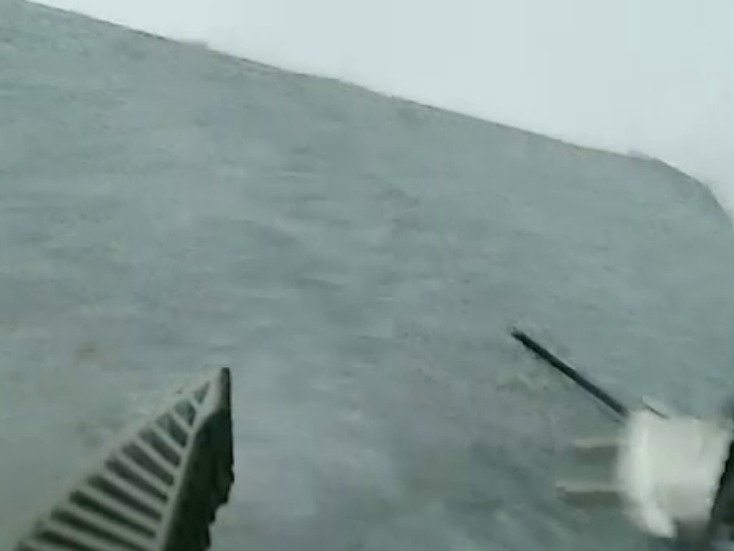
the white two-prong plug at (656, 468) observed depth - 15.5 centimeters
greater camera distance (point (534, 251), point (598, 420)) - point (534, 251)
viewer distance to point (361, 302) - 34.4 centimeters
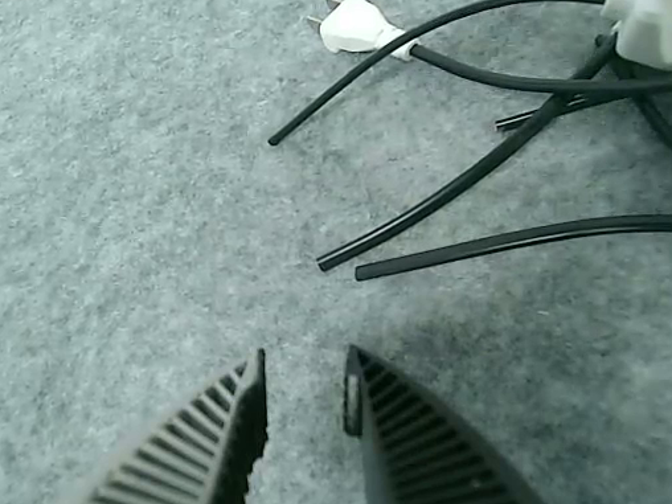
point (155, 136) observed depth - 22.4 centimeters
greater camera distance (point (402, 173), point (664, 295)) - point (402, 173)
viewer distance to point (461, 483) - 9.0 centimeters
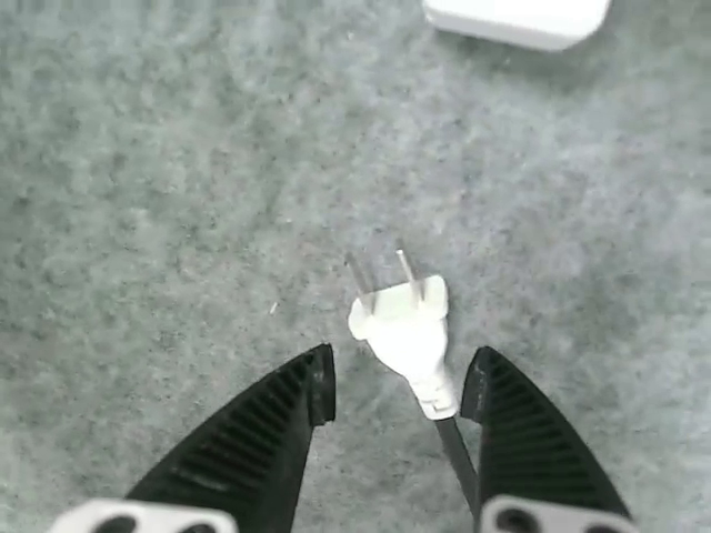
the plug at (402, 317) observed depth - 12.9 centimeters
greater camera distance (point (611, 259), point (163, 374)) - point (163, 374)
viewer distance to the carpet at (168, 167) - 12.5 centimeters
